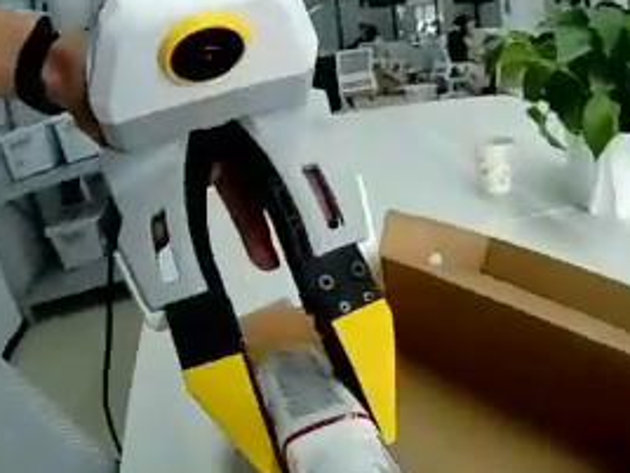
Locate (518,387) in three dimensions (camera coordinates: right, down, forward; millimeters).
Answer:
(141, 105, 315)

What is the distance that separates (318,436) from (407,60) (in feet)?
18.98

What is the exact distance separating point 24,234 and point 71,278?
15.39 inches

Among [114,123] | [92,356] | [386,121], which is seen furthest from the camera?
[92,356]

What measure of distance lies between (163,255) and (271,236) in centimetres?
5.6

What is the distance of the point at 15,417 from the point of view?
0.921ft

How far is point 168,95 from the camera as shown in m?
0.15

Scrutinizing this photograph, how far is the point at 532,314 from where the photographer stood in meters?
0.29

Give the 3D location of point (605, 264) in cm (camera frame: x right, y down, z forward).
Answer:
(32.9, 2.8, 49.6)

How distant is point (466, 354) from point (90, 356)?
1.95 m

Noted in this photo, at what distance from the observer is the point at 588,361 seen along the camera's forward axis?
10.20 inches

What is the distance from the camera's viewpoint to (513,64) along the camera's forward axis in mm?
612

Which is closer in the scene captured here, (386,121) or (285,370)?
(285,370)

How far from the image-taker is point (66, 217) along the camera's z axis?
2412mm

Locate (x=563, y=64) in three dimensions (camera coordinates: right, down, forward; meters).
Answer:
(0.312, -0.230, 0.558)

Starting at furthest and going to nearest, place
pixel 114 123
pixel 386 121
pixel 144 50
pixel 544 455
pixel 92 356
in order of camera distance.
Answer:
pixel 92 356, pixel 386 121, pixel 544 455, pixel 114 123, pixel 144 50

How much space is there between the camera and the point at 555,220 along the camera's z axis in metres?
0.63

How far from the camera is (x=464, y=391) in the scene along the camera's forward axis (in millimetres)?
352

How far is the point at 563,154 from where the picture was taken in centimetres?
93.7

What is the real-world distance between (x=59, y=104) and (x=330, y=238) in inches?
6.70

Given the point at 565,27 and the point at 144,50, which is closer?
the point at 144,50

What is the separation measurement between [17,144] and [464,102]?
199.3cm

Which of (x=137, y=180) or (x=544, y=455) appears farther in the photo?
(x=544, y=455)
